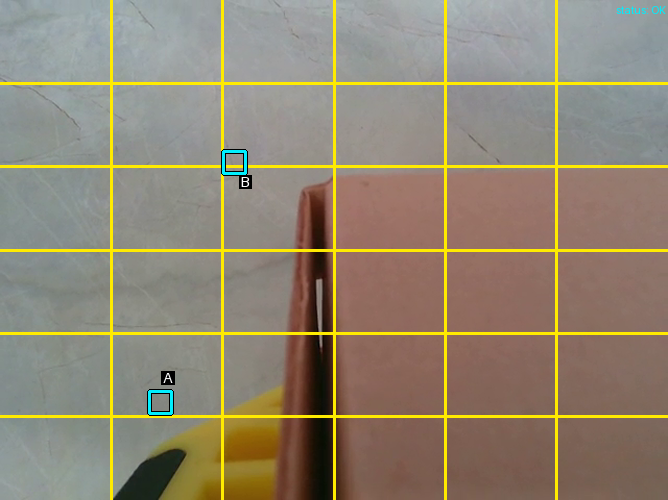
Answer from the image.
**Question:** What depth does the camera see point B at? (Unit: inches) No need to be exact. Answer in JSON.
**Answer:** {"answer_in": 6}

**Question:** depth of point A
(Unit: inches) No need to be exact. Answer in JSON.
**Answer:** {"answer_in": 5}

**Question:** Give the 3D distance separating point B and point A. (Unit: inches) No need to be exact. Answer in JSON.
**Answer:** {"answer_in": 4}

